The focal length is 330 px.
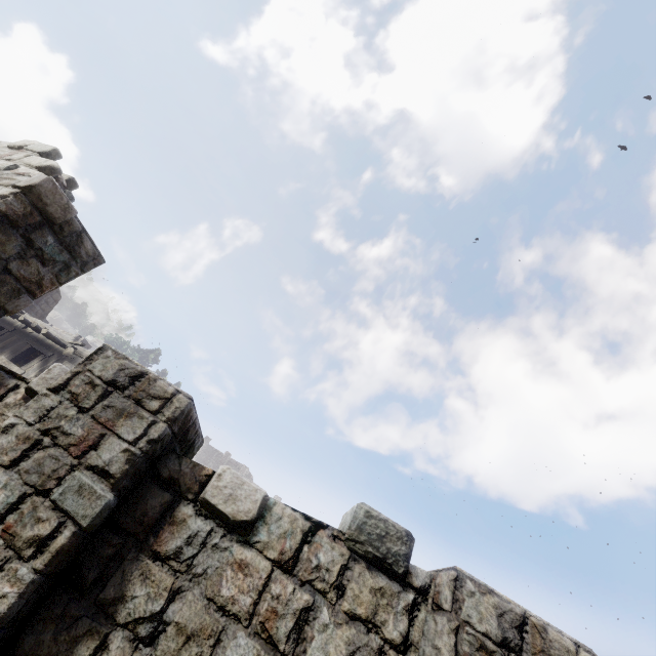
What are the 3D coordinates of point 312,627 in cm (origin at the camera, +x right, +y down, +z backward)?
(-14, 257, -281)

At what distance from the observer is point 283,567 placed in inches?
120

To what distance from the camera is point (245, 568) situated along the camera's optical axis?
2984mm

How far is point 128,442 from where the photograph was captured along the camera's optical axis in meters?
3.12

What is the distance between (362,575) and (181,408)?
2.40m

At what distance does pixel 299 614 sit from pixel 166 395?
93.9 inches

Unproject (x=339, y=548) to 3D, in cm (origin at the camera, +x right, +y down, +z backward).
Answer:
(12, 216, -321)

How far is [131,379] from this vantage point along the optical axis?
11.5 feet

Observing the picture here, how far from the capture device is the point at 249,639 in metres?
2.70

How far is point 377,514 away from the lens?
11.2 ft

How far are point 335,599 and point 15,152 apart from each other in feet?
29.4

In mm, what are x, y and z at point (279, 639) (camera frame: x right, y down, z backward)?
(-405, 2588, -2729)

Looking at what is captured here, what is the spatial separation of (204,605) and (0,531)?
1.70m

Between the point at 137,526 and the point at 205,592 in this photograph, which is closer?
the point at 205,592

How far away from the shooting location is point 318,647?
2738 mm

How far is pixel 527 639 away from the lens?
8.87 feet

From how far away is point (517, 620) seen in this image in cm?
277

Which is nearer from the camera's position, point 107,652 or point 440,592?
point 107,652

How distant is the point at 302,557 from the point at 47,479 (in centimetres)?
236

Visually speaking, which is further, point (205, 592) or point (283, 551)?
point (283, 551)

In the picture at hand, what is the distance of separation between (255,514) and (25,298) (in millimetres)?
4247
